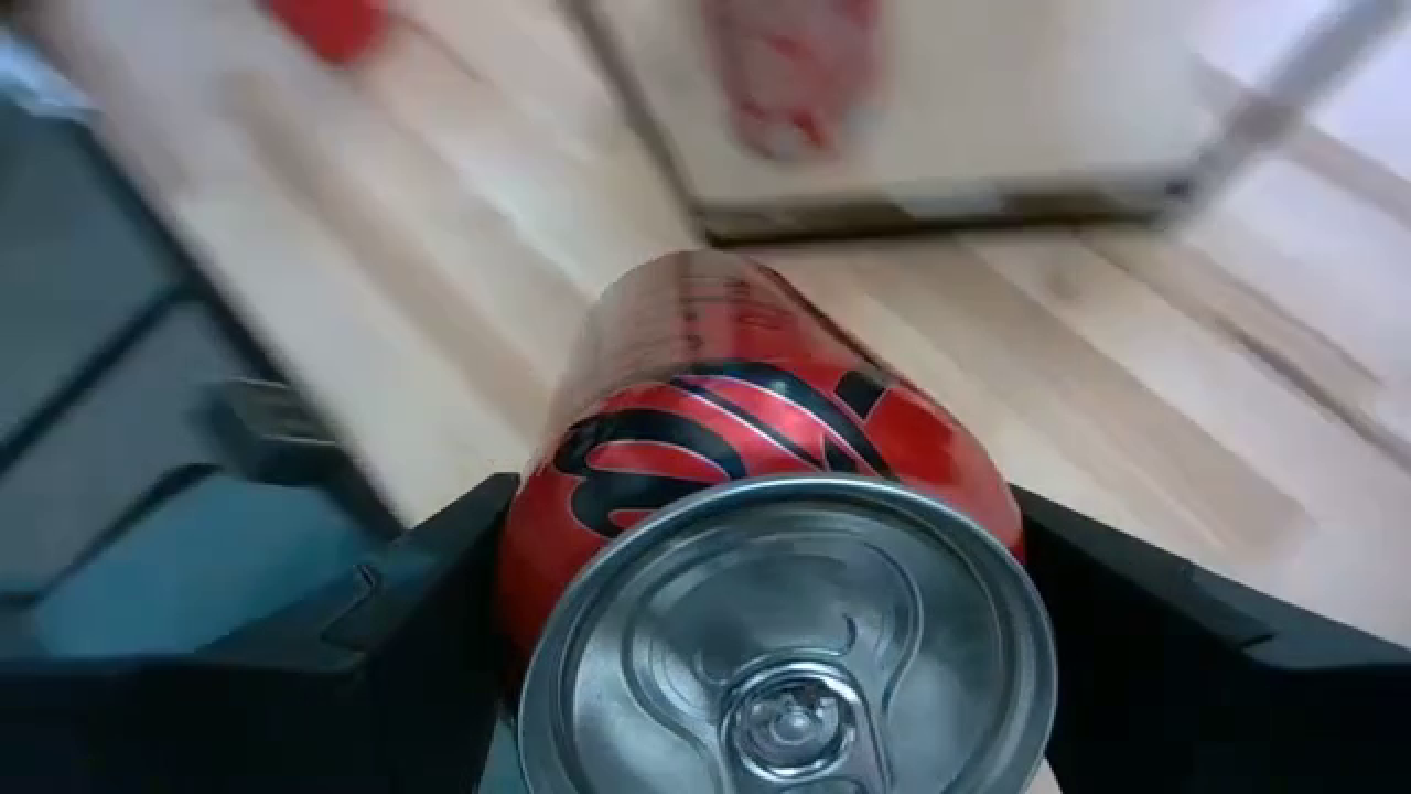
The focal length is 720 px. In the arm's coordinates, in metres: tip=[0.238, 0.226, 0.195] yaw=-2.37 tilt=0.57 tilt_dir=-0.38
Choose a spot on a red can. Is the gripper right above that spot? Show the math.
Red can: at (722, 389)
Spot straight below the gripper: (770, 513)
Offset right in the picture ~ 0.001 m
Offset up in the picture ~ 0.013 m
Picture right, in the arm's axes = (cos(yaw), sin(yaw)) = (cos(-2.37), sin(-2.37)) = (-0.717, -0.697)
Picture up, in the arm's axes = (-sin(yaw), cos(yaw)) = (0.697, -0.717)
Move = offset right * picture right + offset up * picture up = 0.001 * (-0.717, -0.697) + 0.013 * (0.697, -0.717) = (0.008, -0.010) m
New position = tip + move = (0.238, 0.226) + (0.008, -0.010) = (0.246, 0.216) m
Distance to move = sqrt(0.008**2 + (-0.010)**2) = 0.013 m
Lined up (within 0.02 m)? 0.013 < 0.02, so yes
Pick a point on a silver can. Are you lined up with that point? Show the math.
Silver can: at (796, 647)
Spot straight below the gripper: (770, 513)
Offset right in the picture ~ 0.009 m
Offset up in the picture ~ -0.013 m
Picture right, in the arm's axes = (cos(yaw), sin(yaw)) = (cos(-2.37), sin(-2.37)) = (-0.717, -0.697)
Picture up, in the arm's axes = (-sin(yaw), cos(yaw)) = (0.697, -0.717)
Move = offset right * picture right + offset up * picture up = 0.009 * (-0.717, -0.697) + (-0.013) * (0.697, -0.717) = (-0.016, 0.003) m
New position = tip + move = (0.238, 0.226) + (-0.016, 0.003) = (0.222, 0.229) m
Distance to move = sqrt((-0.016)**2 + 0.003**2) = 0.016 m
Lined up (within 0.02 m)? 0.016 < 0.02, so yes
